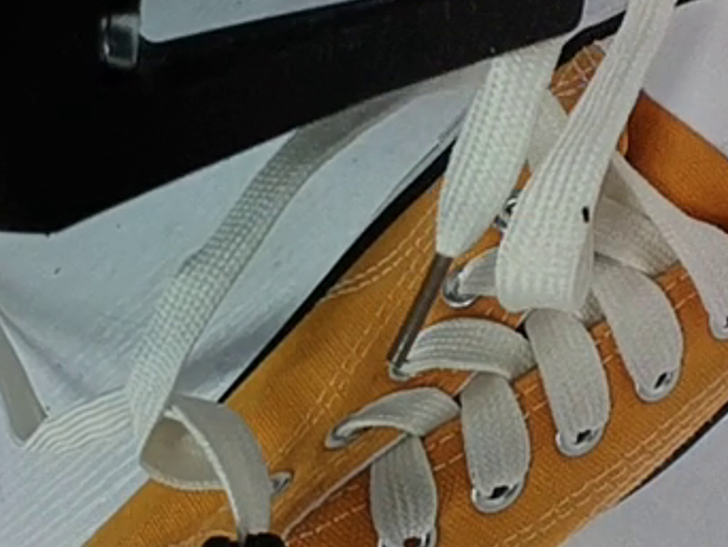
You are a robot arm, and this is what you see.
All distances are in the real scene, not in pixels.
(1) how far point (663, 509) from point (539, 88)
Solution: My estimate is 11.2 cm.
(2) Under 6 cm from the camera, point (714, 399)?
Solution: no
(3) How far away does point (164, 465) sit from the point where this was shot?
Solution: Its depth is about 11.7 cm.
